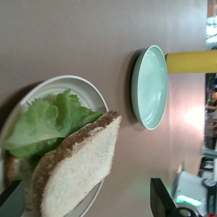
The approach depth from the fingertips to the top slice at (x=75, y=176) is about 7cm.
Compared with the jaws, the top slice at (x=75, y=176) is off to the left.
